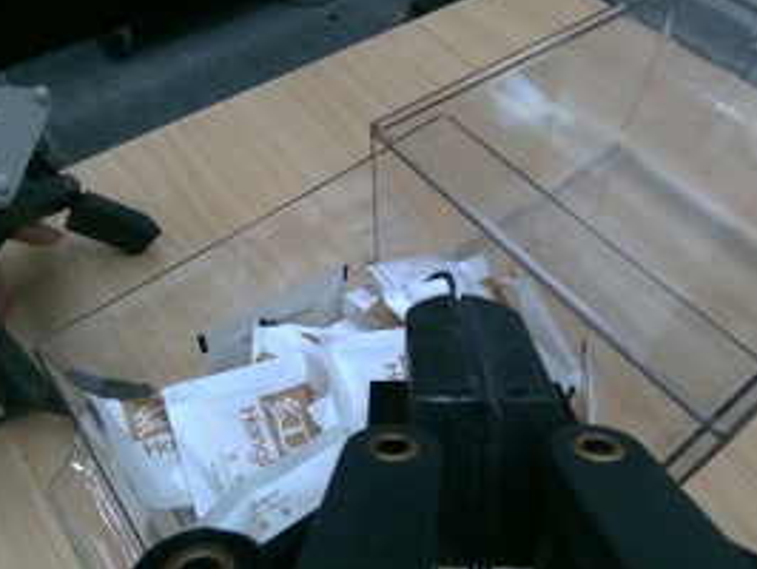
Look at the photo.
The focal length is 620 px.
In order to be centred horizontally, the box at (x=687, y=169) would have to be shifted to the left.
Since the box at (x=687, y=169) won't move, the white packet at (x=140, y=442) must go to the right in the image to meet it.
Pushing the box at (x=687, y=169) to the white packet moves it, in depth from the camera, closer
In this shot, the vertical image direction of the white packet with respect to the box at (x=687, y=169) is down.
